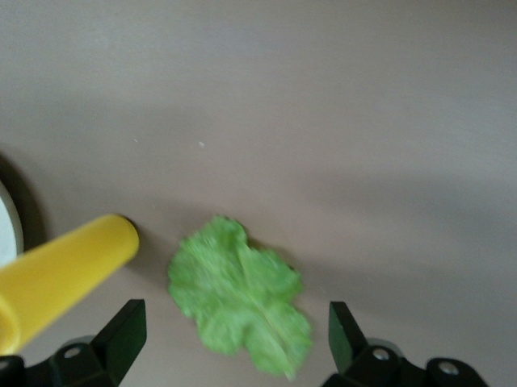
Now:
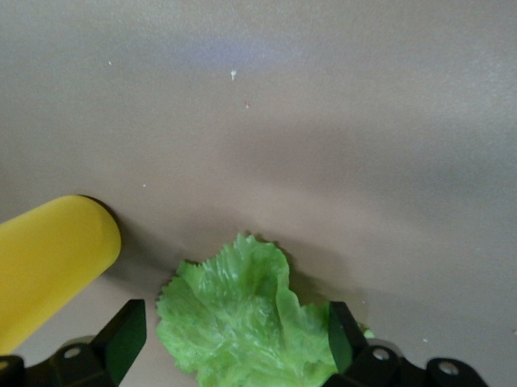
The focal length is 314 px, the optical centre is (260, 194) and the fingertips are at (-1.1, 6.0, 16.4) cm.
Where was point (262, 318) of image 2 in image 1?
[232, 267]
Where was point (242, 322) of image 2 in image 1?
[221, 272]
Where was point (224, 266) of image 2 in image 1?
[207, 235]
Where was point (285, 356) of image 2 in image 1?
[248, 292]
